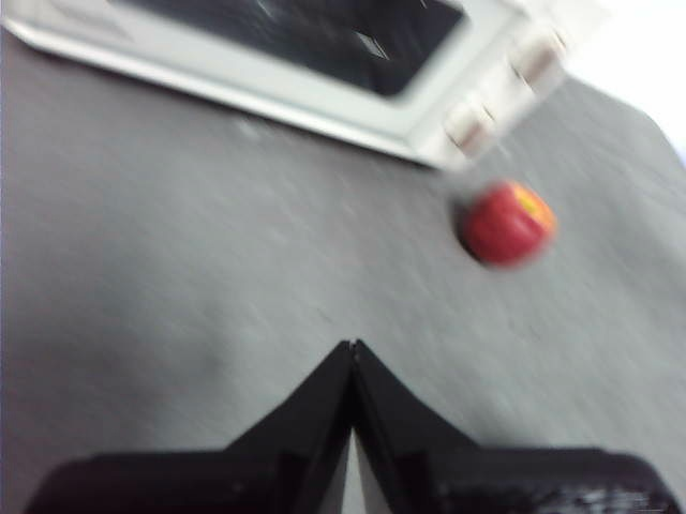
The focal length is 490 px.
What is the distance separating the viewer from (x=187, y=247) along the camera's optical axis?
12.15 inches

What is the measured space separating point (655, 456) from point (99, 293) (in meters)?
0.481

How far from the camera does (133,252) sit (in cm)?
28.9

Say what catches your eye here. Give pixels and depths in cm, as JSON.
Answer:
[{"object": "oven", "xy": [323, 64], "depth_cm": 35.2}, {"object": "apple", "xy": [506, 224], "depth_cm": 41.7}]

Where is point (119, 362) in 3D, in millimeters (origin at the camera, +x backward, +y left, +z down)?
(-254, 120, 54)

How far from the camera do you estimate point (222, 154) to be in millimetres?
366

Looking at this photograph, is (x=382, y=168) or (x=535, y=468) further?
(x=382, y=168)

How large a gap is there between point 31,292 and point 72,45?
164mm

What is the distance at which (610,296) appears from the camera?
0.552m

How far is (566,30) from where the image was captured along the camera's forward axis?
34.3 cm

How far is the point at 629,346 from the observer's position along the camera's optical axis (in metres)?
0.518

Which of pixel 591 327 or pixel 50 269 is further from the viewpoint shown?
pixel 591 327

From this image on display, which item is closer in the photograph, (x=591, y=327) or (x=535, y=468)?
(x=535, y=468)

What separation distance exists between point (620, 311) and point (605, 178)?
25.7cm

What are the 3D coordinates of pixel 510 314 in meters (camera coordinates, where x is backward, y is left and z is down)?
(-0.444, -0.145, 0.052)

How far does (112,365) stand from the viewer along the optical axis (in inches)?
9.88

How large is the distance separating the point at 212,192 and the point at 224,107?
9.1 cm

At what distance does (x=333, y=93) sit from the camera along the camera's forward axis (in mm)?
374
